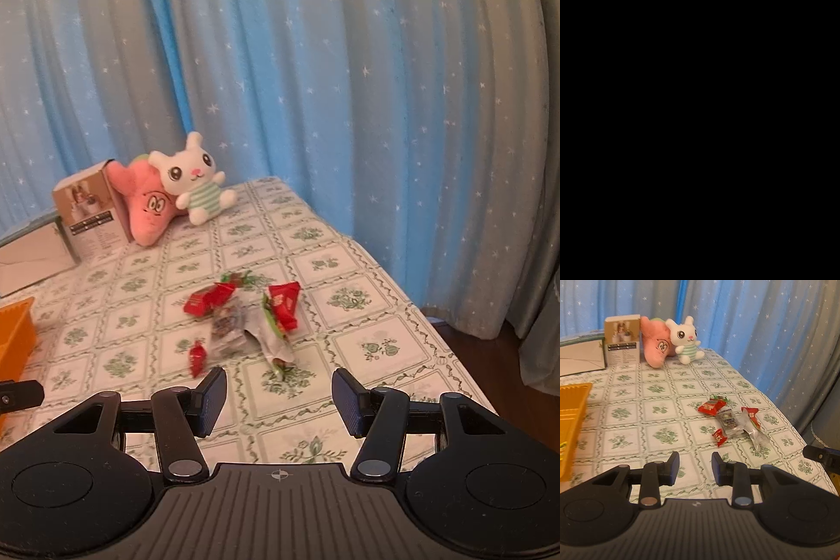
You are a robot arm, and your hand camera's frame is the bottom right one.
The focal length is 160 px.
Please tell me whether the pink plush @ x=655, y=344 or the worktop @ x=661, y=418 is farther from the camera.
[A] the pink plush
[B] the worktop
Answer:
[A]
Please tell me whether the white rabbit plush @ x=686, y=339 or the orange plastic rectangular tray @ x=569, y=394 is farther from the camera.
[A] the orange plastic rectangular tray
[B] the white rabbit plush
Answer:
[B]
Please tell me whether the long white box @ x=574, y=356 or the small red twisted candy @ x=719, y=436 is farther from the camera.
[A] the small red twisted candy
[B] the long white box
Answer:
[B]
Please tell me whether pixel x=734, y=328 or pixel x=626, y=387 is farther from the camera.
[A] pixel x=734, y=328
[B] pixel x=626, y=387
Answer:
[A]
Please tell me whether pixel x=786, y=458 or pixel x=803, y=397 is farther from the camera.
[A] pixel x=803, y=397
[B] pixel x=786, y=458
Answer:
[A]
